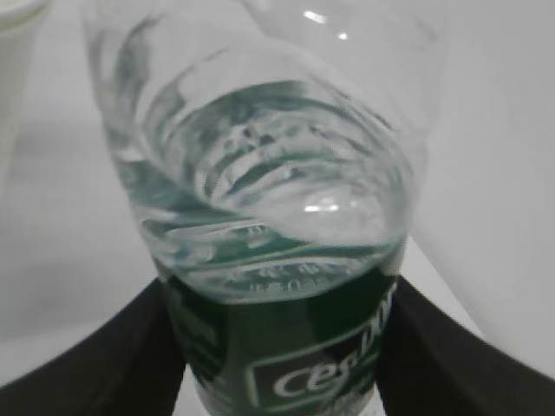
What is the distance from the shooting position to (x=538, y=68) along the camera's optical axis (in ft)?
1.25

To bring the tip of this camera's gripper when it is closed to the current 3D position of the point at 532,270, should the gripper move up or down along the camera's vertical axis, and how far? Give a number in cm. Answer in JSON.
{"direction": "down", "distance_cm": 4.7}

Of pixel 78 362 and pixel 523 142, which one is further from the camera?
pixel 523 142

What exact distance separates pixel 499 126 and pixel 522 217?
0.09 m

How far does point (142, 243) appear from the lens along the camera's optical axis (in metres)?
0.30

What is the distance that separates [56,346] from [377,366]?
0.19 m

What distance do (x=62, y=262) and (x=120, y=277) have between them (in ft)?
0.11

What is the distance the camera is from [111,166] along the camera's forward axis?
0.33 metres

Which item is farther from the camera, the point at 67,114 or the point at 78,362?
the point at 67,114

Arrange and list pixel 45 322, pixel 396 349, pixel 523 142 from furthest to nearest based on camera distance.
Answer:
pixel 523 142 → pixel 45 322 → pixel 396 349

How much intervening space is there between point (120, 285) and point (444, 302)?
0.31m

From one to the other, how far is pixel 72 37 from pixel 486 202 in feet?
1.44

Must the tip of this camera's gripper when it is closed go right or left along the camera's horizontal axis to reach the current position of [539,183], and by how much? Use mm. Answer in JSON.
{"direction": "right", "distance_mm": 235}

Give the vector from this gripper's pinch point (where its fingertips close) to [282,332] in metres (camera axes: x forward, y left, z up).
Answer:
(-0.044, -0.002, 0.000)

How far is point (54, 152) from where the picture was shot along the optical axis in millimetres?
313

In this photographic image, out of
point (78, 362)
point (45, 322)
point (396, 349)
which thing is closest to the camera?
point (78, 362)

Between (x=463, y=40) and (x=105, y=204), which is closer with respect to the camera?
(x=105, y=204)

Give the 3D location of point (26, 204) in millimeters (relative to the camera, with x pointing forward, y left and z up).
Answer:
(274, 161, -7)

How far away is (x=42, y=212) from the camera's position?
27.4 centimetres

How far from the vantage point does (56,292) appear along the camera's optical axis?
244 mm

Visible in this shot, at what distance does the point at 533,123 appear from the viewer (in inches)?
15.19

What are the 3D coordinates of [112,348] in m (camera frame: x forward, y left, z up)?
(0.077, 0.030, -0.028)

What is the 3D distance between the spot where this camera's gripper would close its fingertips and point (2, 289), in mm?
187

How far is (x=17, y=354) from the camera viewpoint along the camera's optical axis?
214 mm

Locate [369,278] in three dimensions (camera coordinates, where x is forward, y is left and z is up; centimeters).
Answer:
(11.1, -2.4, -2.2)

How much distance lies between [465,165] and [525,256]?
0.338 ft

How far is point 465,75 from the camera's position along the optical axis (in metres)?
0.43
